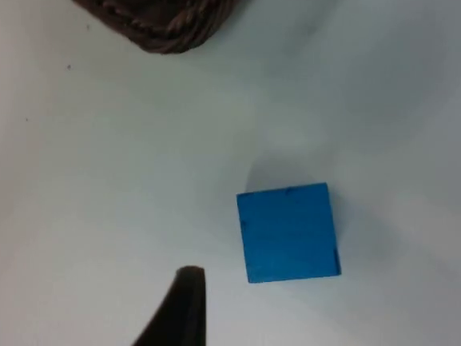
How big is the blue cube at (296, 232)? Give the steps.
Real size: about 4.9 cm
Endpoints: (243, 240), (334, 228)
Size in pixels = sqrt((334 - 243)^2 + (240 - 228)^2) = 92 px
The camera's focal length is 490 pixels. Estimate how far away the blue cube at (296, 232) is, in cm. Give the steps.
Depth = focal length * real size / size in pixels = 490 * 4.9 / 92 = 26.1 cm
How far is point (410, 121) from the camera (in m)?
0.300
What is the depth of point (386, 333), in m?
0.293
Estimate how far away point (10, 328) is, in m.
0.334
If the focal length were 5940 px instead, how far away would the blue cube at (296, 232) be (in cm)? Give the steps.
Depth = focal length * real size / size in pixels = 5940 * 4.9 / 92 = 316.4 cm
